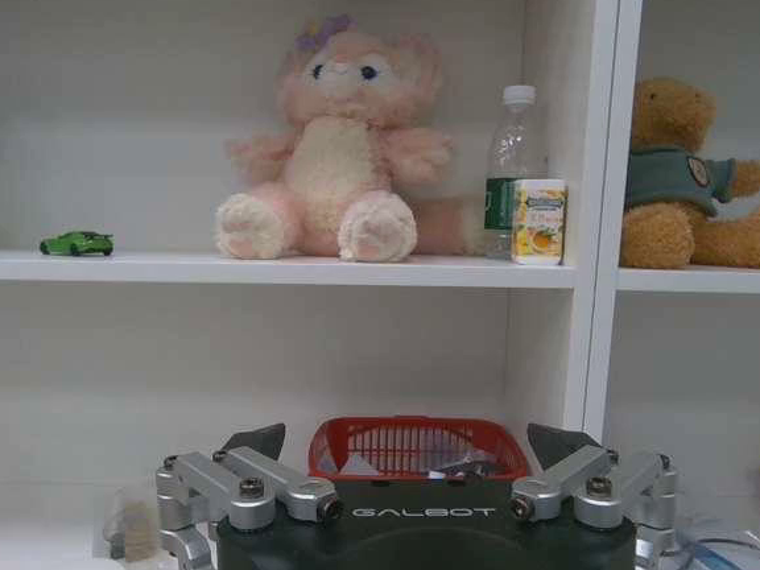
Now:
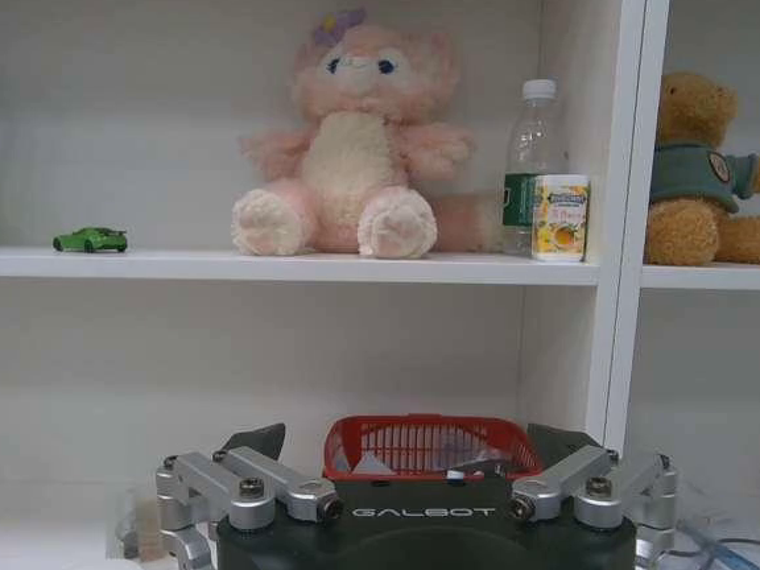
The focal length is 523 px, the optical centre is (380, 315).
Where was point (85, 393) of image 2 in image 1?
[74, 395]
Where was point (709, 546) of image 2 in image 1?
[689, 546]
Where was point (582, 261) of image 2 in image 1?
[560, 265]
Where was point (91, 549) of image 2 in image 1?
[79, 549]
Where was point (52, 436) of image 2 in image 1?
[42, 437]
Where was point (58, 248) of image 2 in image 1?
[45, 252]
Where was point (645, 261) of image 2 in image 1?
[622, 264]
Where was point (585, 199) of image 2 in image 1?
[562, 203]
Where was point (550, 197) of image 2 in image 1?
[528, 201]
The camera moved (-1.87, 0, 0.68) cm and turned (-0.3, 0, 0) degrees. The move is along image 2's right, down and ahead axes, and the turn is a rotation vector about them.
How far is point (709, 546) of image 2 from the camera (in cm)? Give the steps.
Match in image 1: (689, 546)
Lens distortion: small
With the camera's turn undone = (689, 546) rotated by (0.3, 0, 0) degrees = (688, 543)
Parallax in x = 688 - 709 = -21 px
Pixels from centre = 688 - 380 = 308 px
Depth = (focal length × move right - pixels from centre × move ahead) / parallax = (523 × (-1.87) - 308 × 0.68) / (-21) = (-978.01 - 209.44) / (-21) = -1187.45 / (-21) = 56.5 cm
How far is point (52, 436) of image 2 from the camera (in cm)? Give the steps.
Match in image 1: (42, 437)
Lens distortion: small
With the camera's turn undone = (42, 437) rotated by (0.3, 0, 0) degrees = (42, 434)
Parallax in x = 42 - 52 = -10 px
Pixels from centre = 42 - 380 = -338 px
Depth = (focal length × move right - pixels from centre × move ahead) / parallax = (523 × (-1.87) - (-338) × 0.68) / (-10) = (-978.01 - (-229.84)) / (-10) = -748.17 / (-10) = 74.8 cm
